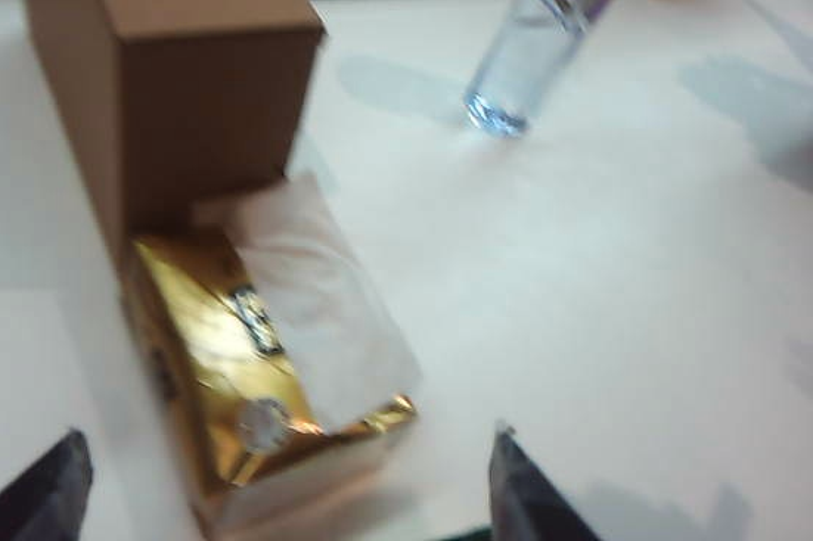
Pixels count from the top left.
**Question:** Please say whether the tissue pack located at (x=260, y=456) lies to the right of the robot's hand.
A) No B) Yes
**Answer:** A

**Question:** The gripper must shift which way to line up with the brown cardboard box located at (x=174, y=31), left or right?
A) left B) right
**Answer:** A

**Question:** The tissue pack located at (x=260, y=456) — how far ahead of the fingertips along the approach axis?
A) 247 millimeters B) 125 millimeters
**Answer:** B

